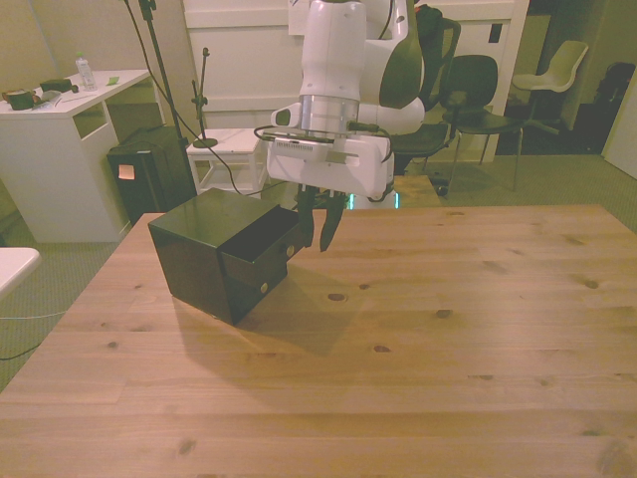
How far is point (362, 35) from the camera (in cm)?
51.1
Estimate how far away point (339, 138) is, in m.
0.538
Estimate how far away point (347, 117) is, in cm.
52.9
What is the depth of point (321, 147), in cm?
55.7
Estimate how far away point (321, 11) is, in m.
0.497
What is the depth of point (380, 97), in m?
0.593
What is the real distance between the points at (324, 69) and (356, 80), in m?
0.048
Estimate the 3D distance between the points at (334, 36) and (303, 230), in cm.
27.4
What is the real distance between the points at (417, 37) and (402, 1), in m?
0.086
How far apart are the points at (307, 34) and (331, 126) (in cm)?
12.6
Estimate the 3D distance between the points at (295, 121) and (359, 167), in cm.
11.6
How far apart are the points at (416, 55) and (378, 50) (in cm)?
5.5
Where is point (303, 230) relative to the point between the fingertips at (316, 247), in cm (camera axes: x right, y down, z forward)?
-2.0, -2.7, -0.4
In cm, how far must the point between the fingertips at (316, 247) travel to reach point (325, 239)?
3.4
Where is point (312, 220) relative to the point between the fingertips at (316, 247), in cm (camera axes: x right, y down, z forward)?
-0.6, -4.3, 0.3
